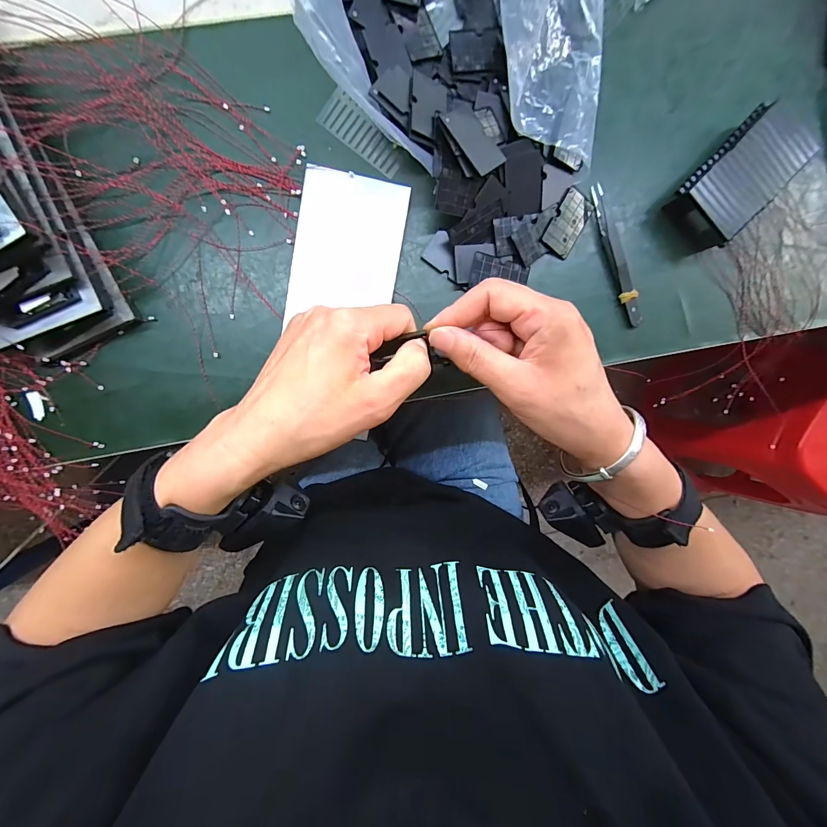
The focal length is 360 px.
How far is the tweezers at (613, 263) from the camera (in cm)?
29.8
